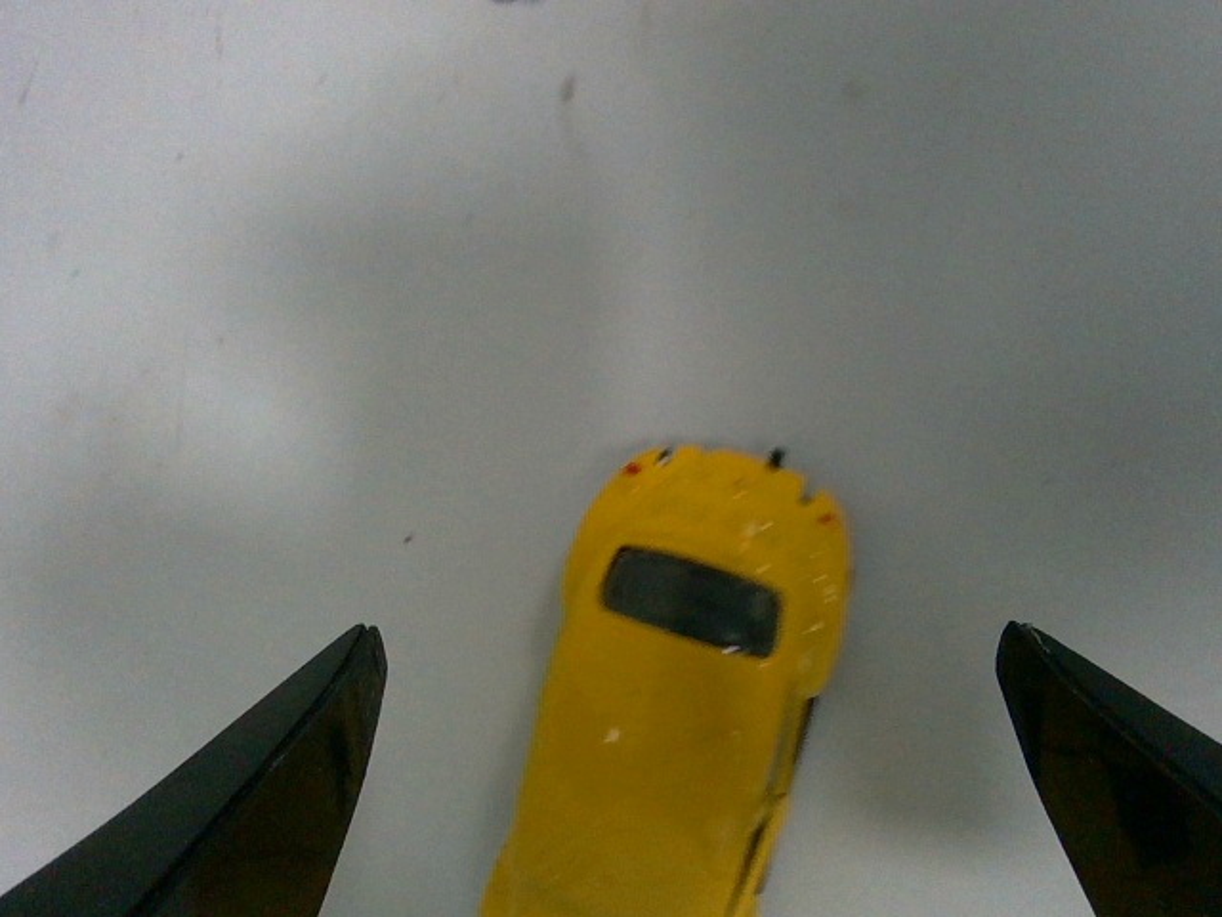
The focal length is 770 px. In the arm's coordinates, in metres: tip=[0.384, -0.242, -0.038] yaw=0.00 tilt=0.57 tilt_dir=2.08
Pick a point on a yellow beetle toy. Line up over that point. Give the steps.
Yellow beetle toy: at (682, 734)
Where the gripper would land: (678, 628)
Offset right in the picture: about 0.001 m
Offset up in the picture: about -0.014 m
Picture right, in the arm's axes = (cos(yaw), sin(yaw)) = (cos(0.00), sin(0.00)) = (1.000, 0.000)
Picture up, in the arm's axes = (-sin(yaw), cos(yaw)) = (0.000, 1.000)
Move = offset right * picture right + offset up * picture up = 0.001 * (1.000, 0.000) + (-0.014) * (0.000, 1.000) = (0.001, -0.014) m
New position = tip + move = (0.384, -0.242) + (0.001, -0.014) = (0.385, -0.256) m
Length of the move = sqrt(0.001^2 + (-0.014)^2) = 0.014 m
Lined up before moving (within 0.02 m)? 0.014 < 0.02, so yes
